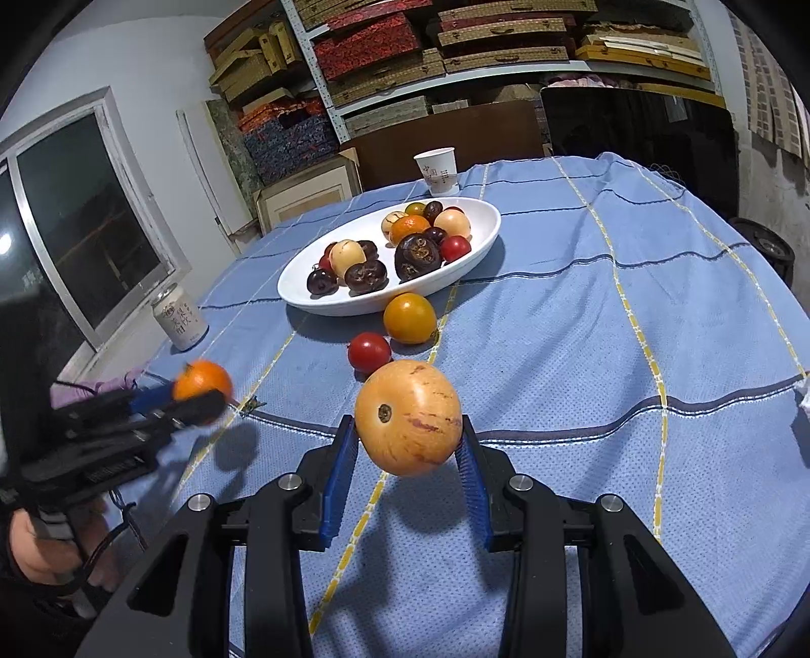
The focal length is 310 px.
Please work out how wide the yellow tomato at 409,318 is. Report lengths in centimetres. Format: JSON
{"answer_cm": 3.8}
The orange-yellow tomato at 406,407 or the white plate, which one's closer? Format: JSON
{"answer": "orange-yellow tomato"}
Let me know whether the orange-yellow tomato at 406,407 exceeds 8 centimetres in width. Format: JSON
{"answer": false}
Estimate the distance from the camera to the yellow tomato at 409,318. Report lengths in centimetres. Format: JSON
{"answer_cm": 21.9}
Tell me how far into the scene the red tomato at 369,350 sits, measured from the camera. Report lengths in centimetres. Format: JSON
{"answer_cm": 21.3}
